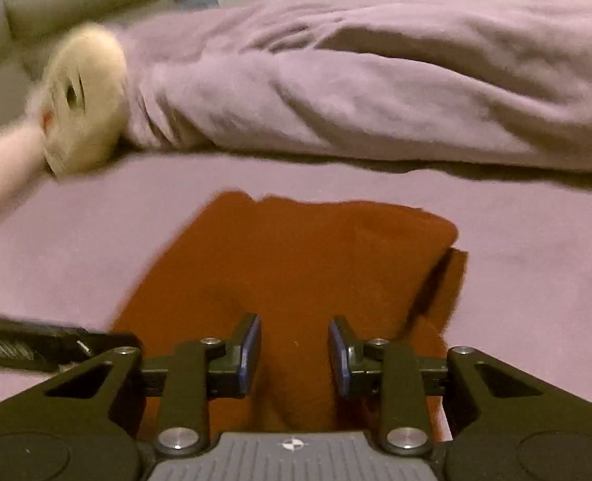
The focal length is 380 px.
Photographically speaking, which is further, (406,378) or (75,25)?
(75,25)

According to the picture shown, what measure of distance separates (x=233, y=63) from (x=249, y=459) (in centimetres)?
59.9

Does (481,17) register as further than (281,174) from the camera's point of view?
No

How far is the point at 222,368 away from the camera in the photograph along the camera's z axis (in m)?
0.094

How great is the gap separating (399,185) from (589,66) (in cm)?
25.2

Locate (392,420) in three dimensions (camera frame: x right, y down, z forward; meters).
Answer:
(0.017, 0.032, 0.063)

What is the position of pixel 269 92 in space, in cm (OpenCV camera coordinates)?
(-3.6, -20.1, 50.2)

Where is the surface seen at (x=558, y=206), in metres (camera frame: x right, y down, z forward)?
(0.266, -0.033, 0.327)

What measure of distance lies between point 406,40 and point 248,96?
228 mm

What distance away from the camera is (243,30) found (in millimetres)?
687

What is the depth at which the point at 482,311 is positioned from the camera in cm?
25.7

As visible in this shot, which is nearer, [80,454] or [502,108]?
[80,454]

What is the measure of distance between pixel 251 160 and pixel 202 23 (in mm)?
492

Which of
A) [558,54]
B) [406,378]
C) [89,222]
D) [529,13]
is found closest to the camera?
[406,378]

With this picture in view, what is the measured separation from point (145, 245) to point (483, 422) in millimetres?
426

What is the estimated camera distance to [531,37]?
0.310 m

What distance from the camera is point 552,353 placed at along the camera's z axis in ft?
0.699

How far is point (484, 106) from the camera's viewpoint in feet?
1.163

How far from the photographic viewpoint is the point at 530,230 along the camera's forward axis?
311 millimetres

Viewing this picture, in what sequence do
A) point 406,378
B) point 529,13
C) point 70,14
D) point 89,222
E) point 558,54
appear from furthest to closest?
1. point 70,14
2. point 89,222
3. point 529,13
4. point 558,54
5. point 406,378

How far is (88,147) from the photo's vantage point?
602 mm

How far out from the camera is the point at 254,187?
1.584 ft

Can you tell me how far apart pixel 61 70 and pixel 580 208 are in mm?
817
